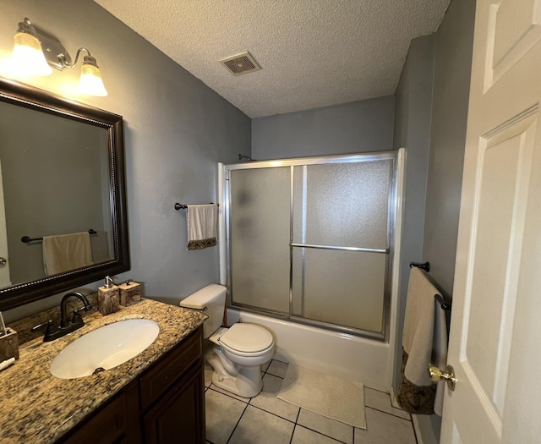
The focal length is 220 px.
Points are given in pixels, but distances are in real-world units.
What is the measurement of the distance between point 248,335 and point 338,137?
211 centimetres

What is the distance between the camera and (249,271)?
2.29 m

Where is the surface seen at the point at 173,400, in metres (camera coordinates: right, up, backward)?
(-0.43, -0.79, -1.00)

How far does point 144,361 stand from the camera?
0.84m

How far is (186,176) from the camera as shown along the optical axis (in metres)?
1.80

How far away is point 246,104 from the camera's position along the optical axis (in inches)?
91.8

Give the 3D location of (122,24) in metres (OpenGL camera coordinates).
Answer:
(-0.86, 1.14, -1.30)

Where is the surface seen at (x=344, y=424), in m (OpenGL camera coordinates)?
(0.49, -1.35, -1.50)

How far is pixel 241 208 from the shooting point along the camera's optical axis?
89.6 inches

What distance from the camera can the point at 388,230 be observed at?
69.0 inches

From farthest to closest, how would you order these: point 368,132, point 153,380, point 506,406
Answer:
point 368,132 > point 153,380 > point 506,406

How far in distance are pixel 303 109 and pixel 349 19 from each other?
1.21 meters

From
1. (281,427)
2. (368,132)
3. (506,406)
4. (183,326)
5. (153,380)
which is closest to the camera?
(506,406)

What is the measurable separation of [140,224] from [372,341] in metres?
1.95

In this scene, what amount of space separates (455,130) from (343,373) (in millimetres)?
1918

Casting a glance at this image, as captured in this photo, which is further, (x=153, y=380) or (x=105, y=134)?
(x=105, y=134)

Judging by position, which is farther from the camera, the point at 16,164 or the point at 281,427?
the point at 281,427

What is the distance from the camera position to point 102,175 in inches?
48.5

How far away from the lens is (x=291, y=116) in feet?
8.38

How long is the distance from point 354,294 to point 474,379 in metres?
1.39

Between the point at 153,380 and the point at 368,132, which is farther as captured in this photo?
the point at 368,132

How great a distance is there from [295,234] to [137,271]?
1.27 metres

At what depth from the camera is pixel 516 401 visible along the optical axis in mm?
396
